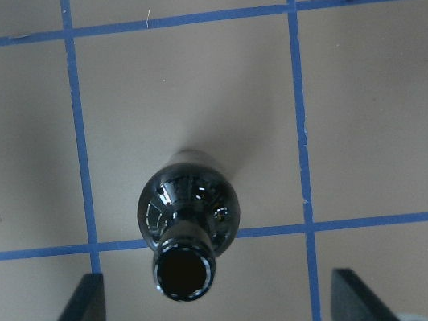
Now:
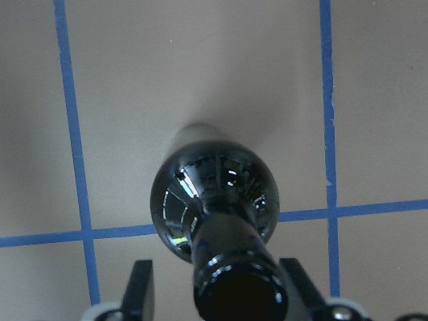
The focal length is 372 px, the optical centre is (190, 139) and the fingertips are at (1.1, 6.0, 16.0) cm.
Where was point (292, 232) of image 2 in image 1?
[274, 245]
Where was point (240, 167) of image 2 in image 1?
[208, 185]
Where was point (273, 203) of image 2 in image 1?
[234, 213]
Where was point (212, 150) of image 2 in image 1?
[187, 171]
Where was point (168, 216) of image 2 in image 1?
[150, 224]
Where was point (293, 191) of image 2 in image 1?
[274, 208]
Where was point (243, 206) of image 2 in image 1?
[205, 214]
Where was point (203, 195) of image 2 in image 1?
[175, 203]
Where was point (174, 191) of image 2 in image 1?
[155, 203]
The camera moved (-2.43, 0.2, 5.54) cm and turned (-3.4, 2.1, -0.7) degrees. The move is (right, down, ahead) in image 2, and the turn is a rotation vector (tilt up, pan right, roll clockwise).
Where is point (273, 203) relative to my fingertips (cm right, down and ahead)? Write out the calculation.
In image 1: (234, 213)
Lens distortion: small
With the camera's turn undone = (234, 213) rotated by (3.4, -2.1, 0.7) degrees = (219, 191)
Shift in x = 219 - 273 = -54 px
Pixels from centre = 219 - 190 = 29 px
Depth = (focal length · move right - pixels from centre · move ahead) / shift = (372 · (-2.43) - 29 · 5.54) / (-54) = (-903.96 - 160.66) / (-54) = -1064.62 / (-54) = 19.7 cm
Right of the camera = (x - centre x) · depth / focal length = (273 - 190) · 19.7 / 372 = 4.4 cm
Down from the camera = (y - centre y) · depth / focal length = (203 - 139) · 19.7 / 372 = 3.4 cm
Offset = (right, down, depth) - fingertips = (4.4, 3.4, 19.7) - (1.1, 6.0, 16.0) = (3.3, -2.6, 3.7) cm
If I closed now, would that point be between the fingertips? no
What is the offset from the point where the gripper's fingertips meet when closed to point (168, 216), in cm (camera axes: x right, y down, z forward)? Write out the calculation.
In image 1: (150, 224)
Lens distortion: small
With the camera's turn undone = (150, 224) rotated by (3.4, -2.1, 0.7) degrees = (136, 201)
Shift in x = 136 - 168 = -32 px
Pixels from centre = 136 - 190 = -54 px
Depth = (focal length · move right - pixels from centre · move ahead) / shift = (372 · (-2.43) - (-54) · 5.54) / (-32) = (-903.96 - (-299.16)) / (-32) = -604.8 / (-32) = 18.9 cm
Right of the camera = (x - centre x) · depth / focal length = (168 - 190) · 18.9 / 372 = -1.1 cm
Down from the camera = (y - centre y) · depth / focal length = (216 - 139) · 18.9 / 372 = 3.9 cm
Offset = (right, down, depth) - fingertips = (-1.1, 3.9, 18.9) - (1.1, 6.0, 16.0) = (-2.2, -2.1, 2.9) cm
If I closed now, would that point be between the fingertips? no
